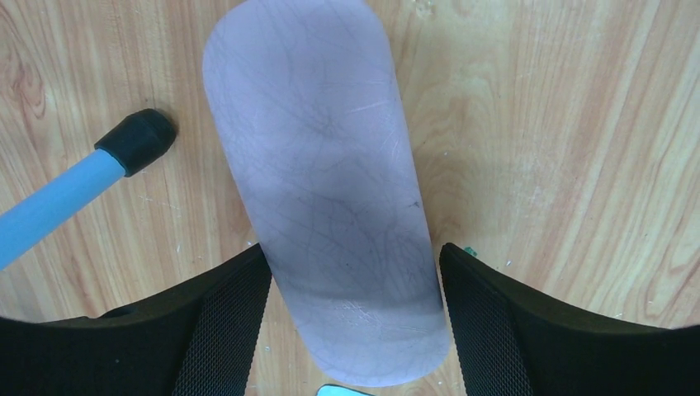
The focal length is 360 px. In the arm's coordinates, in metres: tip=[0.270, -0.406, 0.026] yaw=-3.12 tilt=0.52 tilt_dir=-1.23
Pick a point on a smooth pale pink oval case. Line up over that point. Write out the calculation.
Smooth pale pink oval case: at (302, 88)
Spot straight below the gripper: (354, 245)
Error right in the image ≈ -0.011 m
Error up in the image ≈ 0.064 m
Image right, in the arm's axes = (cos(yaw), sin(yaw)) = (cos(-3.12), sin(-3.12)) = (-1.000, -0.022)
Image up, in the arm's axes = (-sin(yaw), cos(yaw)) = (0.022, -1.000)
Move = error right × image right + error up × image up = -0.011 × (-1.000, -0.022) + 0.064 × (0.022, -1.000) = (0.012, -0.064) m
Goal = tip + move = (0.270, -0.406) + (0.012, -0.064) = (0.282, -0.470) m
Length of the move = √(0.012² + (-0.064)²) = 0.065 m
Lined up before the move (within 0.02 m)? 0.065 ≥ 0.02, so no
